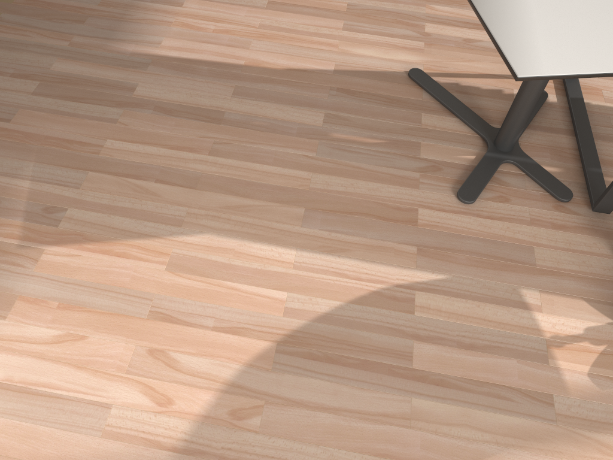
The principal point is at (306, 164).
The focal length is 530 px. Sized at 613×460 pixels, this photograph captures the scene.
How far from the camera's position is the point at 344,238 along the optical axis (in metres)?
1.87

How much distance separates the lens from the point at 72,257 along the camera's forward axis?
176 cm

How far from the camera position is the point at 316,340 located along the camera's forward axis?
1.62 meters

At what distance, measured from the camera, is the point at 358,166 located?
2.08 meters

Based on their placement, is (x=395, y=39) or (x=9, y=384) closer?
(x=9, y=384)

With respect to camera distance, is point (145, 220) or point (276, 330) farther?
point (145, 220)

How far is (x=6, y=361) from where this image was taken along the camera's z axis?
1.53 metres

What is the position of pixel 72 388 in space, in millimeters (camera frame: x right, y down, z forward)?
(-664, 635, 1497)

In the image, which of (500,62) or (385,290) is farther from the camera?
(500,62)

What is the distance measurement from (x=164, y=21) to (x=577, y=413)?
234cm

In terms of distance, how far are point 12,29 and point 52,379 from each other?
1.76 metres

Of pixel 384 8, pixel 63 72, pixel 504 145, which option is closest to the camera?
pixel 504 145

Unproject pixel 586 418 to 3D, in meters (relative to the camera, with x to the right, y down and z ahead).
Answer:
(0.81, 0.73, 1.52)

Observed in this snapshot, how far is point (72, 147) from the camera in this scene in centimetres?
207

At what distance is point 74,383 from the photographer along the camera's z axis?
1507 mm

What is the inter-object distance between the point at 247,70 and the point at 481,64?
1.12 m

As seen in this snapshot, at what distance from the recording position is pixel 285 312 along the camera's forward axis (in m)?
1.67

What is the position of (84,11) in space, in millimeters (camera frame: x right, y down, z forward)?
(-1116, -771, 2643)

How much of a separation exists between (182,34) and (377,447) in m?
1.97

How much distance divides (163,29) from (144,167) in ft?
2.89

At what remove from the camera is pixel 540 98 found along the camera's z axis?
2365 millimetres

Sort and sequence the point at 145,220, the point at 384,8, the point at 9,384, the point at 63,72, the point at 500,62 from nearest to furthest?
1. the point at 9,384
2. the point at 145,220
3. the point at 63,72
4. the point at 500,62
5. the point at 384,8

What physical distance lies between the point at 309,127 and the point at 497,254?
34.8 inches
